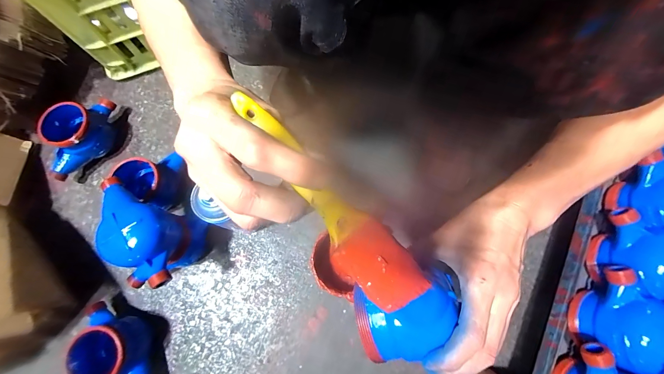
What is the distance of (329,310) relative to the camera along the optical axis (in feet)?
1.59

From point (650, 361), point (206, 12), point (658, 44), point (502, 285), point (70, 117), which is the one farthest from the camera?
point (70, 117)

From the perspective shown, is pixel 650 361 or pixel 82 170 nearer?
pixel 650 361

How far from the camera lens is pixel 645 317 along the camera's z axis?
30.4cm

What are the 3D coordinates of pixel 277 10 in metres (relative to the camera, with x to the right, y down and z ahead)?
(-0.035, -0.113, 0.186)

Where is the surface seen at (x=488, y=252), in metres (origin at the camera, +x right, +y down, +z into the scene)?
(0.129, 0.054, 0.238)

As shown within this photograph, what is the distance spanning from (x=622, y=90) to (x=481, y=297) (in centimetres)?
15.8

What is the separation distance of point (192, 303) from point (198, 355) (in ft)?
0.26

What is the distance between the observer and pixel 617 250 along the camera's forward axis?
34.7 centimetres

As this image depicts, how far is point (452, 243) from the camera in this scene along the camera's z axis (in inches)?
10.53

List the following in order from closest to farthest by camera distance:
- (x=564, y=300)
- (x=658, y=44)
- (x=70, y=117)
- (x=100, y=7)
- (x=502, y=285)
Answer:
(x=658, y=44) → (x=502, y=285) → (x=564, y=300) → (x=100, y=7) → (x=70, y=117)

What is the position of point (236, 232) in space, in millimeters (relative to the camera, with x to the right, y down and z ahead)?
(-169, 80, 510)

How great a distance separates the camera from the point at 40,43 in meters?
0.47

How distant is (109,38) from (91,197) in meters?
0.28

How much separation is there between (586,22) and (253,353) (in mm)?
535

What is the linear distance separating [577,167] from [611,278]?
0.18 meters

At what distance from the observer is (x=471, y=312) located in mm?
218

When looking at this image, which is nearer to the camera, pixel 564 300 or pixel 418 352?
pixel 418 352

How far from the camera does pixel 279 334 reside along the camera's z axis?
1.543 feet

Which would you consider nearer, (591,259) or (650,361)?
(650,361)

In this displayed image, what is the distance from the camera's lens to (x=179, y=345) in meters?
0.46

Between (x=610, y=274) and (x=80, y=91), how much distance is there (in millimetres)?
889

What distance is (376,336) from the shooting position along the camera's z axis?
241 mm
